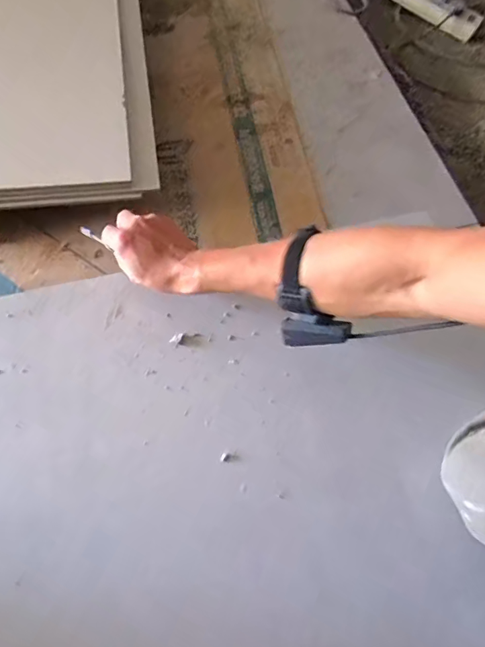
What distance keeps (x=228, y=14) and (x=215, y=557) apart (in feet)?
3.092

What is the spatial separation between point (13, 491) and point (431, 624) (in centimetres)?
44.8

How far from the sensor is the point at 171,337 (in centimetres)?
57.9

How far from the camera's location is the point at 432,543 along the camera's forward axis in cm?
51.1

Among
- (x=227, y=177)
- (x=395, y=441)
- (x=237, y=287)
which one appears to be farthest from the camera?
(x=227, y=177)

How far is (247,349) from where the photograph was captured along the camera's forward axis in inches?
22.93

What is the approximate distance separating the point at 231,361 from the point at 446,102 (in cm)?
71.0

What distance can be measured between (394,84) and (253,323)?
0.588 m

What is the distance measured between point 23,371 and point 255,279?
11.79 inches

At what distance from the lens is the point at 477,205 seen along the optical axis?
829 millimetres

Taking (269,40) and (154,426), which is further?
(269,40)

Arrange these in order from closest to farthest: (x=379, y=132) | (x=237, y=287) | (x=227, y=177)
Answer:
(x=237, y=287) → (x=227, y=177) → (x=379, y=132)

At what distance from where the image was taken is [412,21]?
3.302ft

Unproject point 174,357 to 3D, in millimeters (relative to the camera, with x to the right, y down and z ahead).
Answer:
(-83, 41, 569)

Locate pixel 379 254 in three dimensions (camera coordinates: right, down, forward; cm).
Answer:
(11.6, -5.9, 40.0)

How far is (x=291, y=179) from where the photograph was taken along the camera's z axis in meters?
0.746

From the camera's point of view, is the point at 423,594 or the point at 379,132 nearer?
the point at 423,594

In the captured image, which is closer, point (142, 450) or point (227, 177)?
point (142, 450)

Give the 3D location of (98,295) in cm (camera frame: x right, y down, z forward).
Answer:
(-18.5, -3.5, 59.0)

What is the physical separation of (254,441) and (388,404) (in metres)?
0.167

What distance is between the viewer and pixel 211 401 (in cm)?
55.2

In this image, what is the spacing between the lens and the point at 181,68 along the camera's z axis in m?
0.831

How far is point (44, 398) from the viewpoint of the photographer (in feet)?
1.756
